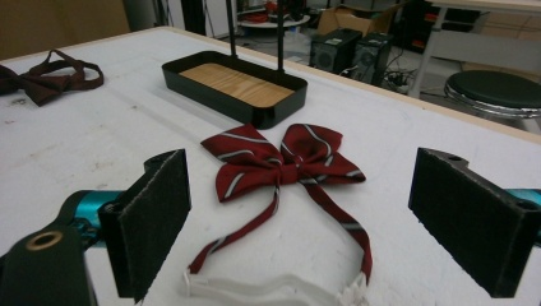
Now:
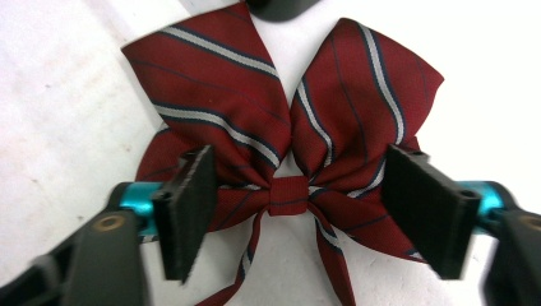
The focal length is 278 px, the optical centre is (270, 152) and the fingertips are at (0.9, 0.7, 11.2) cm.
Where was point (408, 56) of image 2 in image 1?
[324, 129]
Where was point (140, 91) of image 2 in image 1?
[209, 156]
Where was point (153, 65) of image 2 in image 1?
[216, 143]
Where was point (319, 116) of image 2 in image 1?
[292, 150]
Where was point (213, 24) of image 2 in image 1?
[238, 131]
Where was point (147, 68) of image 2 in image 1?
[213, 145]
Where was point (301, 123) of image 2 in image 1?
[285, 153]
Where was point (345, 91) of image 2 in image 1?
[301, 141]
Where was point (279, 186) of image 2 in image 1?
[283, 167]
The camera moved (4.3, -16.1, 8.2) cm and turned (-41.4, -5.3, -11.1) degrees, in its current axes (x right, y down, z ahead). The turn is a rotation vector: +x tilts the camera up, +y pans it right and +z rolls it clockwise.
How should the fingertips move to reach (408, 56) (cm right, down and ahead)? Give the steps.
Match in image 1: (324, 129)
Lens distortion: small
With the camera's turn undone = (324, 129) rotated by (41.4, 5.3, 11.1) degrees = (412, -118)
Parallax in y = -118 - 56 = -174 px
Pixels from centre = -118 - 152 = -270 px
Depth = (focal length × move down - pixels from centre × move ahead) / parallax = (278 × (-16.1) - (-270) × 8.2) / (-174) = (-4475.8 - (-2214)) / (-174) = -2261.8 / (-174) = 13.0 cm
Right of the camera = (x - centre x) × depth / focal length = (408 - 270) × 13.0 / 278 = 6.5 cm
Down from the camera = (y - centre y) × depth / focal length = (56 - 152) × 13.0 / 278 = -4.5 cm
Offset = (right, down, depth) - fingertips = (6.5, -4.5, 13.0) - (0.9, 0.7, 11.2) = (5.6, -5.2, 1.8) cm
Between the fingers? no
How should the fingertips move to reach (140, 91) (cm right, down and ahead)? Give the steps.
Match in image 1: (209, 156)
Lens distortion: small
With the camera's turn undone = (209, 156) rotated by (41.4, 5.3, 11.1) degrees = (246, -98)
Parallax in y = -98 - 91 = -189 px
Pixels from centre = -98 - 152 = -250 px
Depth = (focal length × move down - pixels from centre × move ahead) / parallax = (278 × (-16.1) - (-250) × 8.2) / (-189) = (-4475.8 - (-2050)) / (-189) = -2425.8 / (-189) = 12.8 cm
Right of the camera = (x - centre x) × depth / focal length = (140 - 270) × 12.8 / 278 = -6.0 cm
Down from the camera = (y - centre y) × depth / focal length = (91 - 152) × 12.8 / 278 = -2.8 cm
Offset = (right, down, depth) - fingertips = (-6.0, -2.8, 12.8) - (0.9, 0.7, 11.2) = (-6.9, -3.5, 1.6) cm
Between the fingers? no
